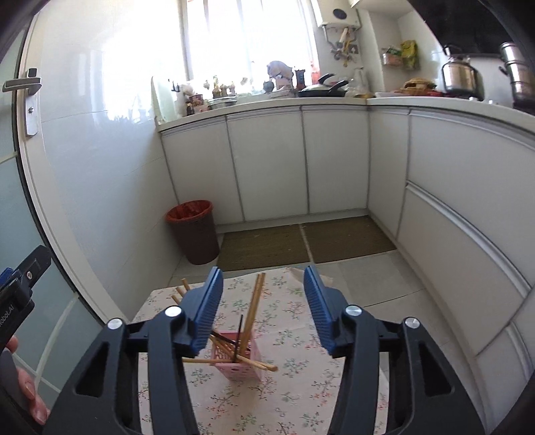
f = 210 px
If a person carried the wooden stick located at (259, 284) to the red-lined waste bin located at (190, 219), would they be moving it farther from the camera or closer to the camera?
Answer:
farther
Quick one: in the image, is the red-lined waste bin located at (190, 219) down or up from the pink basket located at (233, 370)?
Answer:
up
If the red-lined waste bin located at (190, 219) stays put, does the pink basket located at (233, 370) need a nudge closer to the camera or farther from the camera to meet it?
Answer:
farther
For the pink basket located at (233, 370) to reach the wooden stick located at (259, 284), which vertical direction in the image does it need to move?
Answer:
up
